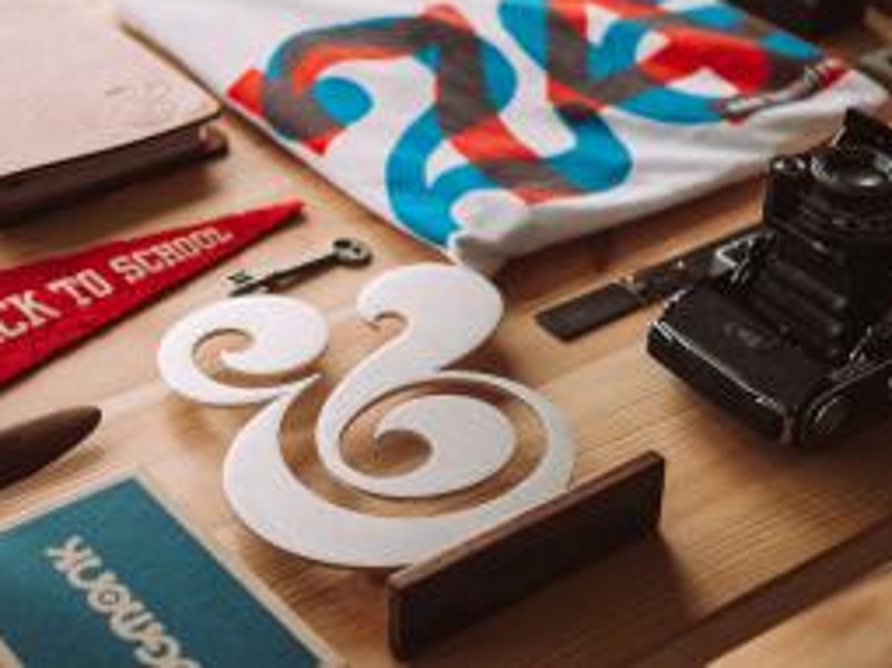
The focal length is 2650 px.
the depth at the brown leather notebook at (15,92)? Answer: about 120.1 centimetres
